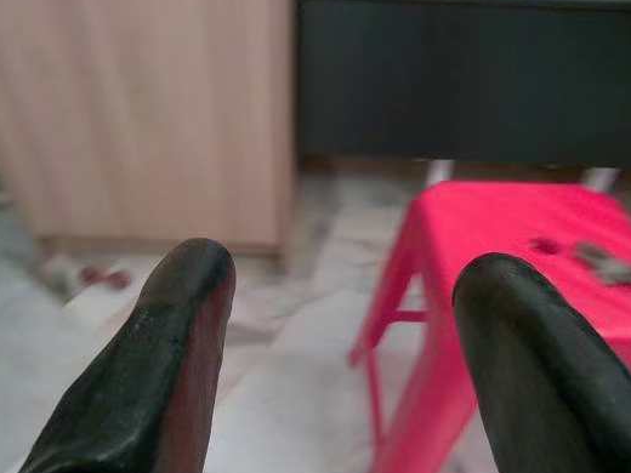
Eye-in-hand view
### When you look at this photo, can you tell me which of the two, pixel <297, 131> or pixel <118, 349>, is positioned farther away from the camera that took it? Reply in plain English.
From the camera's viewpoint, the farther of pixel <297, 131> and pixel <118, 349> is pixel <297, 131>.

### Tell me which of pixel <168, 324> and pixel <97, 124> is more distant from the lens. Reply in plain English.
Of pixel <168, 324> and pixel <97, 124>, the camera is farther from pixel <97, 124>.

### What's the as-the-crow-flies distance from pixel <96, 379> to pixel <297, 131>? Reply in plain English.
A string stretched from pixel <96, 379> to pixel <297, 131> would measure 42.2 in.

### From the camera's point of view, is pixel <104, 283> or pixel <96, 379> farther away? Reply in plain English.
Ranking pixel <96, 379> and pixel <104, 283> by depth, the farther comes out as pixel <104, 283>.

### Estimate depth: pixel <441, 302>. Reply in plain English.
From the viewpoint of this photo, pixel <441, 302> is 21.0 in away.

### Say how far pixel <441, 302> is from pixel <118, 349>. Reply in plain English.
The 3D distance between pixel <441, 302> and pixel <118, 349> comes to 19.7 in.

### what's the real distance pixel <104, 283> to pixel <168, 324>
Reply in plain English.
As the crow flies, pixel <104, 283> to pixel <168, 324> is 45.1 in.

